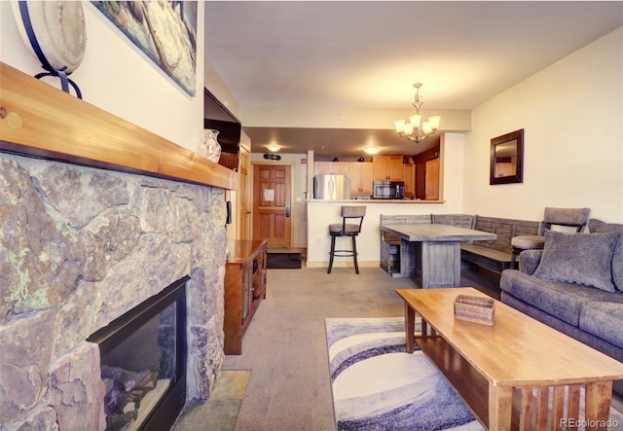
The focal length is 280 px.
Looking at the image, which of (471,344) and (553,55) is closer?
(471,344)

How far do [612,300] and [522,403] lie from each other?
4.35 ft

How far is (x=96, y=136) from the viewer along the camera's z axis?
1.97ft

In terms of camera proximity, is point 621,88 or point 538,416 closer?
point 538,416

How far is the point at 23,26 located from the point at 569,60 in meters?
4.06

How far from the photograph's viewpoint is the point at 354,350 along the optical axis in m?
1.93

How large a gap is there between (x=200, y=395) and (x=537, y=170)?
3931 mm

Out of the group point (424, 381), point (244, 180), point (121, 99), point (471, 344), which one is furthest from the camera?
point (244, 180)

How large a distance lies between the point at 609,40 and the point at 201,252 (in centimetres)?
372

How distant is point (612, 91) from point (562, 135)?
0.55 metres

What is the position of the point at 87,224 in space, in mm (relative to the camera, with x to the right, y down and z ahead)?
(-549, 21, 693)

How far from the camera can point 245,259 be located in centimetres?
202

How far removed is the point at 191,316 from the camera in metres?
1.42

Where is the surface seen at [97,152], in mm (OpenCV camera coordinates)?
(-457, -135, 606)

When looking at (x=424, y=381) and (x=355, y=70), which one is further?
(x=355, y=70)

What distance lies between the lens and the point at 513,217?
361 cm

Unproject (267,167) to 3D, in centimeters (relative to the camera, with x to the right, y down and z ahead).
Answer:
(-104, -112, 664)

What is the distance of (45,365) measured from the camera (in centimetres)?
57

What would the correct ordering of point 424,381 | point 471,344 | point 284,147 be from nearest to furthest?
point 471,344
point 424,381
point 284,147

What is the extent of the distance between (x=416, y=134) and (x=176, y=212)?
3291 mm

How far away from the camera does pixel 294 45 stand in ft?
8.68

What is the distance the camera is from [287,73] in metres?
3.22

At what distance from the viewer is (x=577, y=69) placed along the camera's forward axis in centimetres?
275
